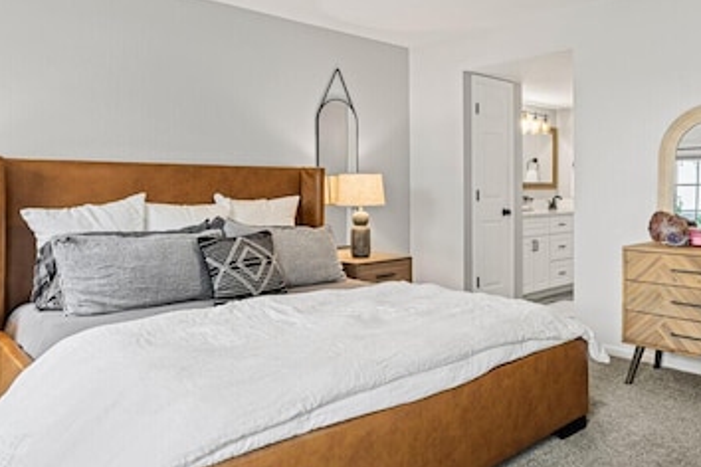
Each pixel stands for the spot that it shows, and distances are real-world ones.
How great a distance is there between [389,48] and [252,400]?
4.06m

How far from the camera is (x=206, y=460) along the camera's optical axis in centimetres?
163

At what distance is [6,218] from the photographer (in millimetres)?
3293

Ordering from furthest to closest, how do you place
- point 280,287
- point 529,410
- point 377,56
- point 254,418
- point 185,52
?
point 377,56, point 185,52, point 280,287, point 529,410, point 254,418

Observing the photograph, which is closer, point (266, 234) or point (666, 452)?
point (666, 452)

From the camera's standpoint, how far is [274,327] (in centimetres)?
237

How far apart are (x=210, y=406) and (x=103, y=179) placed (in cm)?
233

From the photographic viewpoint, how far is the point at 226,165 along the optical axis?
4193 mm

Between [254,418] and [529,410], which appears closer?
[254,418]

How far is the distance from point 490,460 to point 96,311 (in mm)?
1796

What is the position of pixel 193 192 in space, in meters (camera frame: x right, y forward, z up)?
(-0.98, 3.92, 0.27)

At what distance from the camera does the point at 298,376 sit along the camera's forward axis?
1864 millimetres

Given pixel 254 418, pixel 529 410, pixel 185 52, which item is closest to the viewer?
pixel 254 418

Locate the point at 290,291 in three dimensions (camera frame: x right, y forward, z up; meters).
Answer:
(-0.31, 3.31, -0.31)

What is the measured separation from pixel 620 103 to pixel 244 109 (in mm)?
2614

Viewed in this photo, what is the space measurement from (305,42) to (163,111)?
127 centimetres

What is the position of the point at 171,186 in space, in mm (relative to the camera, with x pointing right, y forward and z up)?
(-1093, 3826, 299)

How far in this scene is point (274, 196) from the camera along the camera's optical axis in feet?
14.1

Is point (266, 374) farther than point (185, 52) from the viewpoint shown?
No

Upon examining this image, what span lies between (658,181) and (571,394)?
1.73 metres

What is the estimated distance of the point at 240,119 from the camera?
14.0 ft

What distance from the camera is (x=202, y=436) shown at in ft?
5.29

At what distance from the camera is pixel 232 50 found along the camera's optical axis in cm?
421
